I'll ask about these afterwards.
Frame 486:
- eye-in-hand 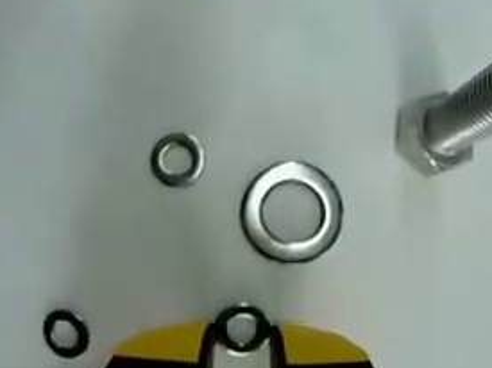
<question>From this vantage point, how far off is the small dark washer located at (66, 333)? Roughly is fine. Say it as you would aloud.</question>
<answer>Five inches.</answer>
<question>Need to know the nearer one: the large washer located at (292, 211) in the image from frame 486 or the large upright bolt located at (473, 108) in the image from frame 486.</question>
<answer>The large upright bolt.</answer>
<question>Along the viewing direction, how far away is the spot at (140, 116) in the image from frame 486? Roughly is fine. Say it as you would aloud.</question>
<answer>Five inches.</answer>
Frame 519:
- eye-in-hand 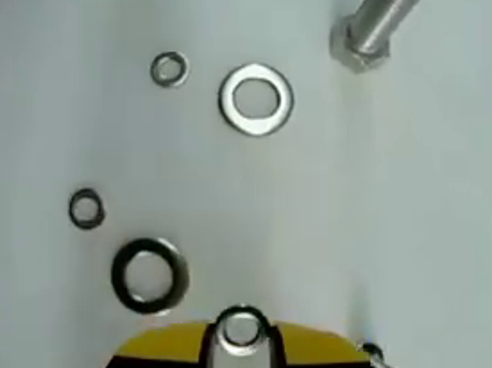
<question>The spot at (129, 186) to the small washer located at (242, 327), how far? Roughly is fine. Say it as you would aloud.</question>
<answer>Three inches.</answer>
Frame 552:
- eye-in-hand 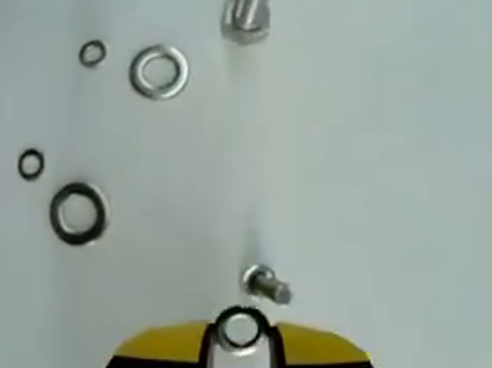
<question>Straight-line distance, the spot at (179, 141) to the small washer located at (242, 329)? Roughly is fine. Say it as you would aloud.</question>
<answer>Five inches.</answer>
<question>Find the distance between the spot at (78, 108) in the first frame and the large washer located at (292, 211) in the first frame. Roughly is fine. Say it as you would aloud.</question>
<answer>Four inches.</answer>
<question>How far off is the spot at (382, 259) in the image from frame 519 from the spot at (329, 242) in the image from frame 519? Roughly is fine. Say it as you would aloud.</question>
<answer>One inch.</answer>
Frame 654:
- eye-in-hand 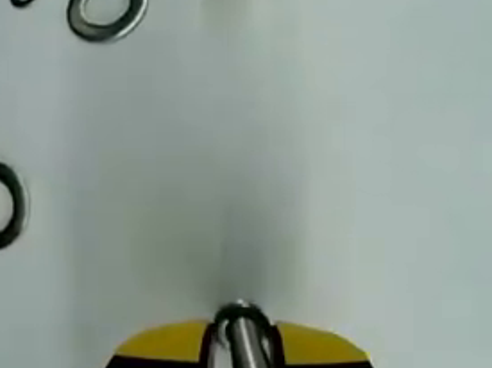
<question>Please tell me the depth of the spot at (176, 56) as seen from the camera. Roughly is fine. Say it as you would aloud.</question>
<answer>Six inches.</answer>
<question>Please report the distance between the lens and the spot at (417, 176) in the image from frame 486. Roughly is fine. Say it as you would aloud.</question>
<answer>Five inches.</answer>
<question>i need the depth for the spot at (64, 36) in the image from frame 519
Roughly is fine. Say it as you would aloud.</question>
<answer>Seven inches.</answer>
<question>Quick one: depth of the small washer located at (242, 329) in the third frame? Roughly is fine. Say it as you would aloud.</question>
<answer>Five inches.</answer>
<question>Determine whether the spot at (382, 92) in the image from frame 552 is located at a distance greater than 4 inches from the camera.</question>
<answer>Yes.</answer>
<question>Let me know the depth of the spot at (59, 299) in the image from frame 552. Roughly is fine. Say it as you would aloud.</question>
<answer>Eight inches.</answer>
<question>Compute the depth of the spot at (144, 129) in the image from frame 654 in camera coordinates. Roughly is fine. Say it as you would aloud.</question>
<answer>Five inches.</answer>
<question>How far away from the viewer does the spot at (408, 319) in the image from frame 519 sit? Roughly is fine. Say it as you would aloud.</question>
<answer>Seven inches.</answer>
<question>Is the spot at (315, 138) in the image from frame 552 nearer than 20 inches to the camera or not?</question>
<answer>Yes.</answer>
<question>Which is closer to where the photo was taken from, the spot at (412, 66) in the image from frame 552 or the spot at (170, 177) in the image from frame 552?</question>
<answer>The spot at (170, 177) in the image from frame 552.</answer>
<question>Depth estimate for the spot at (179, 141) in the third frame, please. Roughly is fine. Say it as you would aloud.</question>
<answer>Nine inches.</answer>
